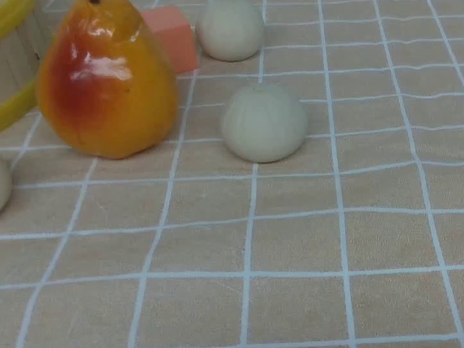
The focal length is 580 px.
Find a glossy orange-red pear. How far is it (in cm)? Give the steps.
Pixel: (105, 78)
Edges: (55, 131), (151, 32)
Apparent span = sqrt((151 - 55)^2 + (131 - 32)^2) = 138 px
Actual span ≈ 8.0 cm
Distance from the camera = focal length * actual span / apparent span = 580 * 8.0 / 138 = 33.6 cm
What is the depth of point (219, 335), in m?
0.258
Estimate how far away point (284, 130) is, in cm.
33.9
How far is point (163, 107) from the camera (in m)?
0.343
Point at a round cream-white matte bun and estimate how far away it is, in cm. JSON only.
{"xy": [263, 123], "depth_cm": 33.5}
